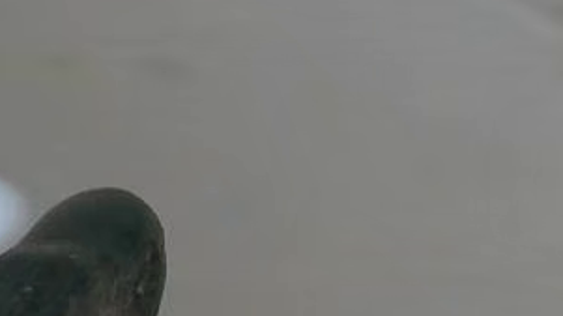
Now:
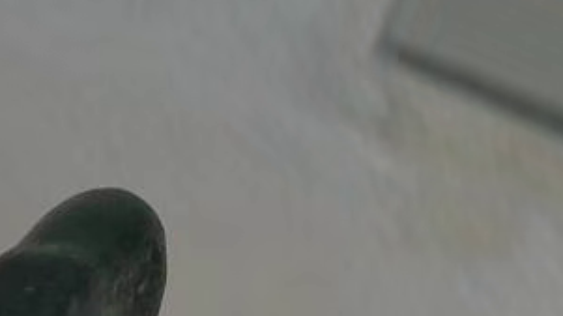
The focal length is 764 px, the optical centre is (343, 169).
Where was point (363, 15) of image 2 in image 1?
out of view
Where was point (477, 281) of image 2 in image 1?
out of view
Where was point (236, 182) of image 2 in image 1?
[450, 29]
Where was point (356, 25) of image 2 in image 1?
out of view
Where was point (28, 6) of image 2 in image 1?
out of view
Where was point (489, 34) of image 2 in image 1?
out of view
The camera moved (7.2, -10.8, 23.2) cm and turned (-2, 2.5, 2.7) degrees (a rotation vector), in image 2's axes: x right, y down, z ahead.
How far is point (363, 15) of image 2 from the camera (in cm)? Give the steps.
In image 1: out of view, so can't triangulate
Depth by eye ≈ 20.6 cm
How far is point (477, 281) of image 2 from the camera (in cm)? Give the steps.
In image 1: out of view, so can't triangulate
Depth by eye ≈ 23.5 cm
